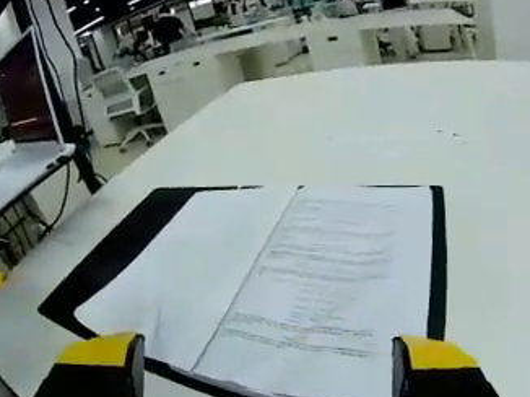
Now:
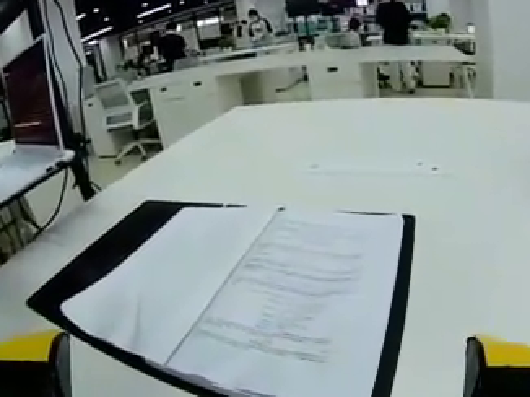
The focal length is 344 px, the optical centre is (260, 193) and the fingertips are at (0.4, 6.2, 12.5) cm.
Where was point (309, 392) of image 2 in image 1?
[353, 392]
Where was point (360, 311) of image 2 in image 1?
[399, 296]
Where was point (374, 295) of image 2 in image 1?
[412, 276]
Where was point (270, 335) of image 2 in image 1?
[305, 330]
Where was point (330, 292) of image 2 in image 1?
[365, 276]
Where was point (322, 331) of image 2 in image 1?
[362, 321]
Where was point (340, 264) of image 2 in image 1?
[372, 244]
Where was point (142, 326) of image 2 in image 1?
[163, 328]
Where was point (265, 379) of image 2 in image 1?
[305, 380]
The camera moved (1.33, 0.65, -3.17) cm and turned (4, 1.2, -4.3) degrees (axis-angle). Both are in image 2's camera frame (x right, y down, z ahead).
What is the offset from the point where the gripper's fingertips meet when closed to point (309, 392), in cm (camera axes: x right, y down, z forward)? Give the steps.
Same point in image 1: (353, 392)
Lens distortion: too large to triangulate
Estimated depth ≈ 23.5 cm
Right of the camera ≈ 3.9 cm
Down from the camera ≈ 15.6 cm
From the fingertips = (right, down, depth) − fingertips = (3.9, 15.6, 23.5) − (0.4, 6.2, 12.5) = (3.5, 9.4, 11.0) cm
Between the fingers? no
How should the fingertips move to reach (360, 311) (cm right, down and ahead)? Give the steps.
Same point in image 1: (399, 296)
Lens distortion: too large to triangulate
Estimated depth ≈ 30.6 cm
Right of the camera ≈ 9.6 cm
Down from the camera ≈ 11.3 cm
From the fingertips = (right, down, depth) − fingertips = (9.6, 11.3, 30.6) − (0.4, 6.2, 12.5) = (9.2, 5.1, 18.1) cm
Between the fingers? no
